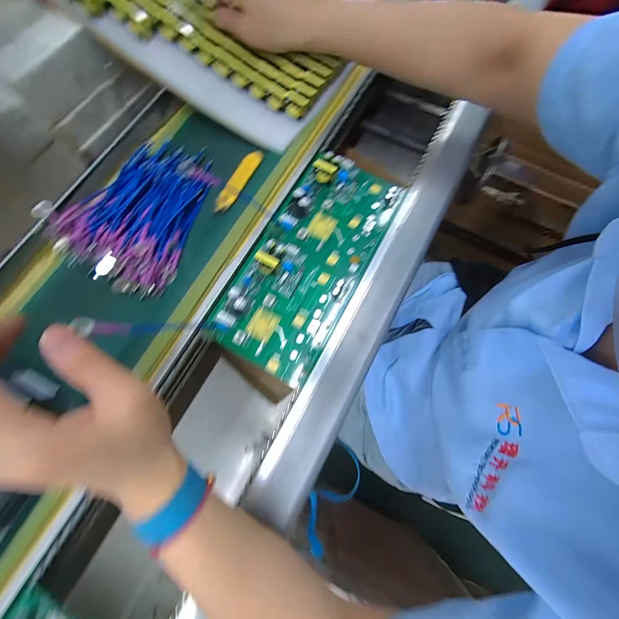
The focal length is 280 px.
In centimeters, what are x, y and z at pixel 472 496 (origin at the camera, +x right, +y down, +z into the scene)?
(10.9, 12.4, 18.4)

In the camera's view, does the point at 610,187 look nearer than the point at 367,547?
Yes

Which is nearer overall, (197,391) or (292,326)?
(292,326)

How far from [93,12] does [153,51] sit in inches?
2.76

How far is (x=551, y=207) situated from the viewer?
483 millimetres

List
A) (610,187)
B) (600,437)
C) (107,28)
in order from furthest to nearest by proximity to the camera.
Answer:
(107,28), (610,187), (600,437)

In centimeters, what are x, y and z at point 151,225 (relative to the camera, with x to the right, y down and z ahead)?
(-16.8, -8.9, 29.4)

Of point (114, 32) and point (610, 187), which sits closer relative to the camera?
point (610, 187)

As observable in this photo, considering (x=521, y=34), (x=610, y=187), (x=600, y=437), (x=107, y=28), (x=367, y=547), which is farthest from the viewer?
(x=367, y=547)

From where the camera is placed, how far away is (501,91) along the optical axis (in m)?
0.273

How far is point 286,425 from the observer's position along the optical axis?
25.9 cm

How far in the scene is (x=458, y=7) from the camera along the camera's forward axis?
0.261 m

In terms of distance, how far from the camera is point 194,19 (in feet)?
1.066

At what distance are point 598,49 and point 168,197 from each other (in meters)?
0.385

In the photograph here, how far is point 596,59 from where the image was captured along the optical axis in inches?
7.69

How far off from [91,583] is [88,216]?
42.6 centimetres

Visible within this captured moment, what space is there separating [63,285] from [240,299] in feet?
0.717

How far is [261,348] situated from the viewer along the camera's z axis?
0.925ft

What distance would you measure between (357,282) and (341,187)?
12.4 cm

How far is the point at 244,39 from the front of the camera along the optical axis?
31.8 cm

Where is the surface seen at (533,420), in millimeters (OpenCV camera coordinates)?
(152, 75, 187)

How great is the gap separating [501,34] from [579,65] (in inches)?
3.80

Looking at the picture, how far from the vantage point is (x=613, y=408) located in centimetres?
13.1
